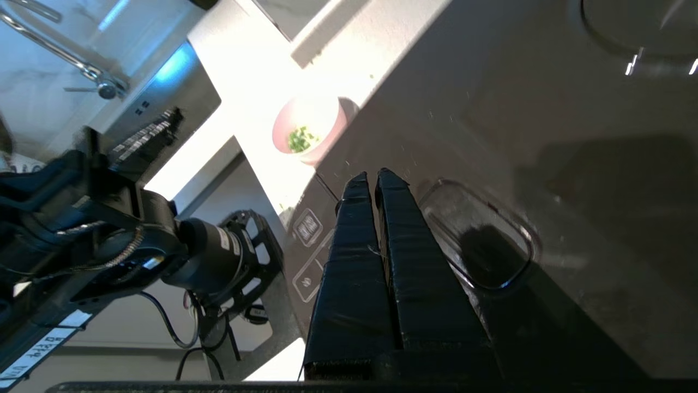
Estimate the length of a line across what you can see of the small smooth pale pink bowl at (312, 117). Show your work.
True size ≈ 10.9 cm
Opposite edges: (289, 154), (327, 96)
Size in the image = √((327 − 289)² + (154 − 96)²) = 69 px
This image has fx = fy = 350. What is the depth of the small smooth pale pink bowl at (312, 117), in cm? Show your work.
Depth = focal length × true size / size in the image = 350 × 10.9 / 69 = 55.3 cm
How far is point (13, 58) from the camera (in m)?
0.912
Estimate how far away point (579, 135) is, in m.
0.146
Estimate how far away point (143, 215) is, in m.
0.352
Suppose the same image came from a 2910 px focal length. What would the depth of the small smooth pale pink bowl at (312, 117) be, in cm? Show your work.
Depth = focal length × true size / size in the image = 2910 × 10.9 / 69 = 459.7 cm
